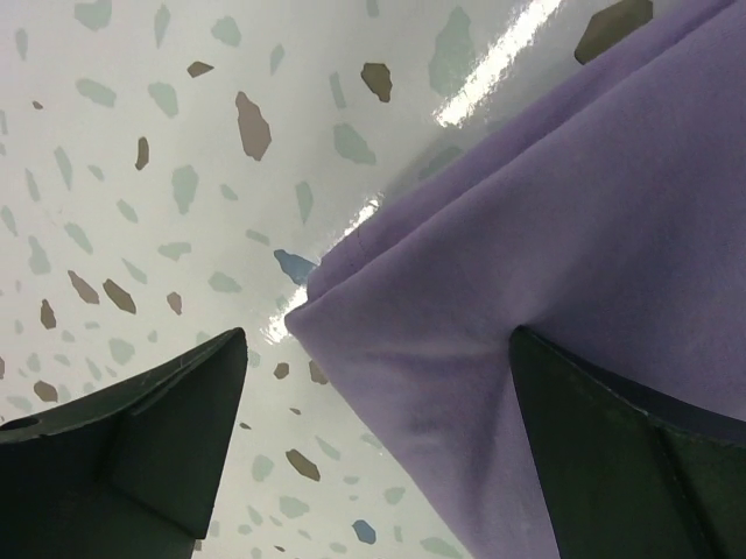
The axial distance from the jaws to the lavender cloth at pixel x=589, y=226 is 1.1cm.
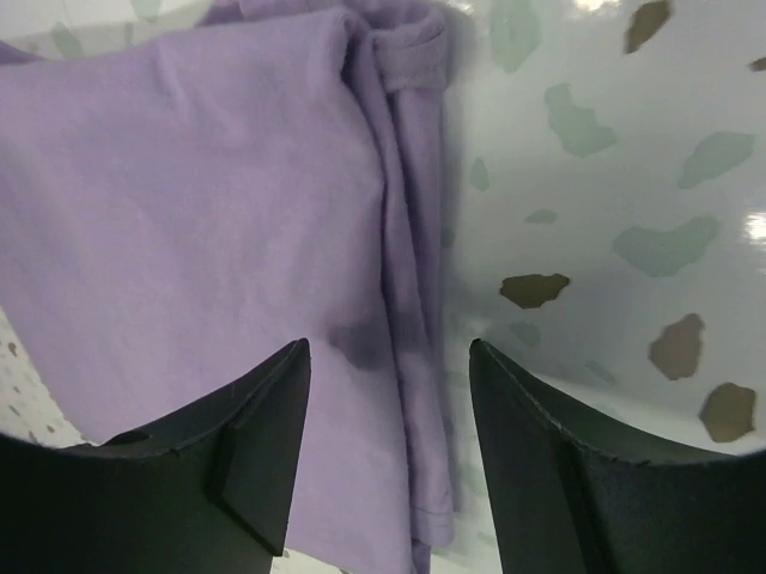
The axial distance from the jaws to the lavender cloth at pixel x=219, y=188 is 3.5cm.
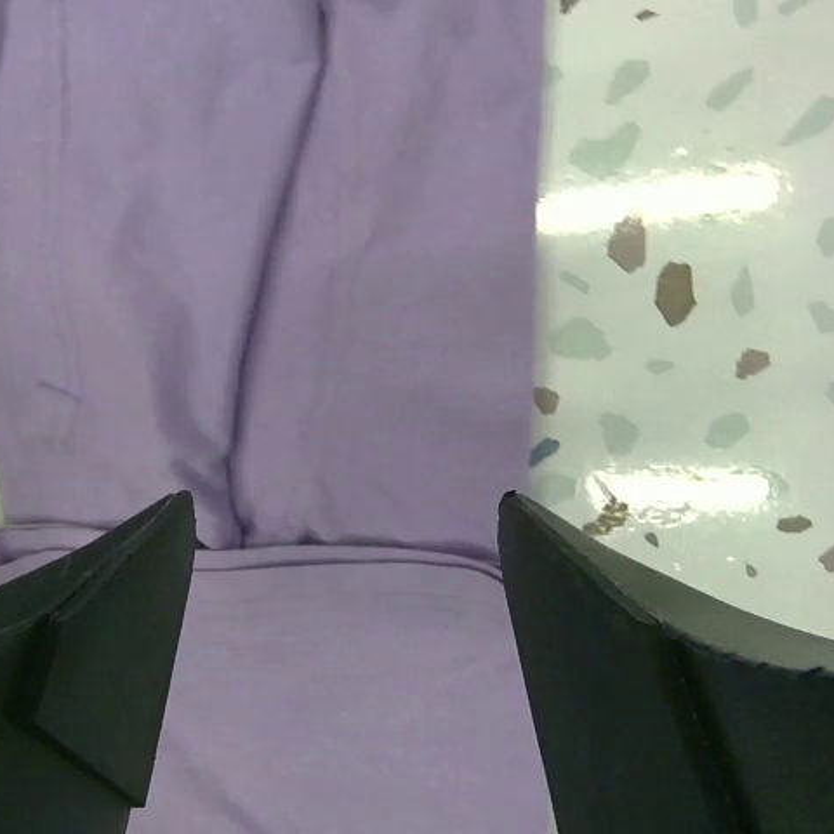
The axial distance from the jaws to the lavender cloth at pixel x=238, y=225 is 13.7cm.
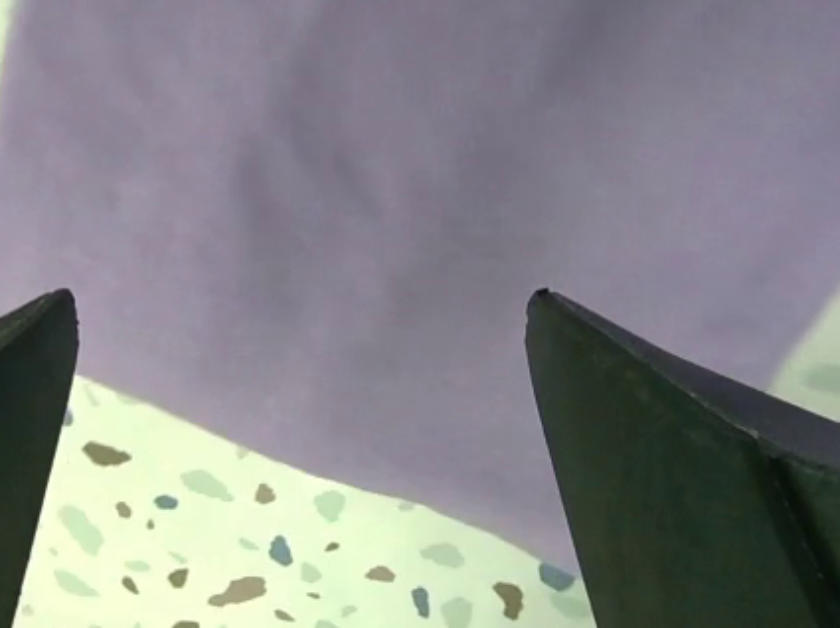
The axial distance from the jaws to the lavender cloth at pixel x=416, y=28 is 9.3cm.
